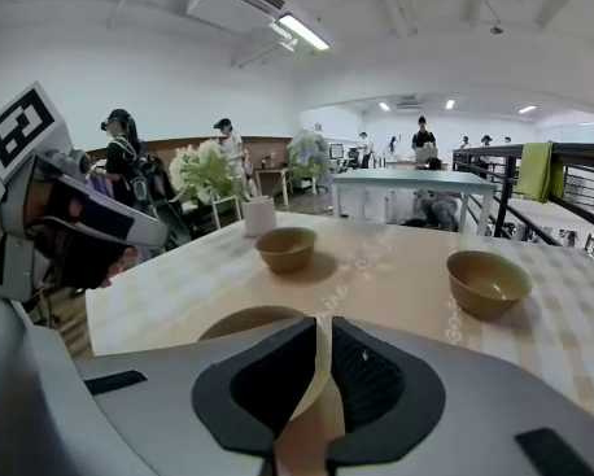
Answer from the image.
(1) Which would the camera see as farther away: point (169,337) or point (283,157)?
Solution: Point (283,157).
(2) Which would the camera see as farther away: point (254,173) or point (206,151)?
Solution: Point (254,173).
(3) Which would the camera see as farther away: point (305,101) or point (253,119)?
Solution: Point (305,101).
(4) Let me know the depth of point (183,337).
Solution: 21 centimetres.
